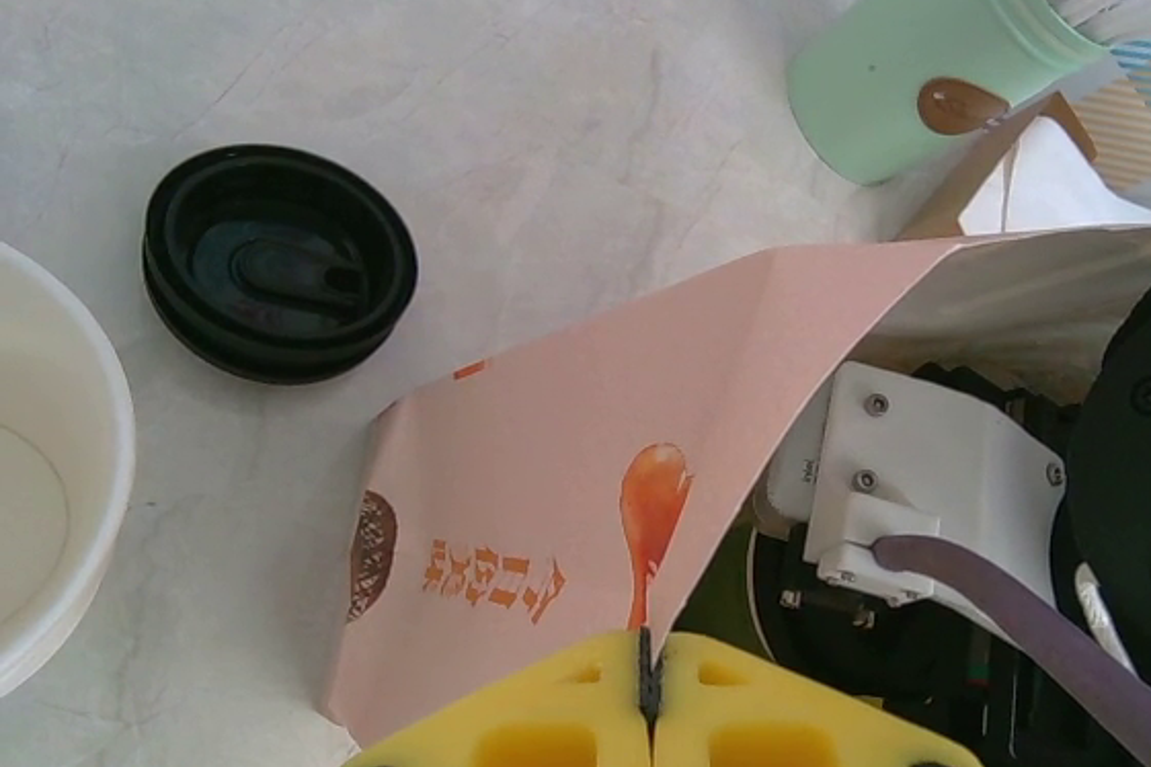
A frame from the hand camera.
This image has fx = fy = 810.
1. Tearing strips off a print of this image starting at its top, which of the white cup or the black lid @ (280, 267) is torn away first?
the black lid
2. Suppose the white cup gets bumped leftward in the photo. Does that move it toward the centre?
no
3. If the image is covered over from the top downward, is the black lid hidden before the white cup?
yes
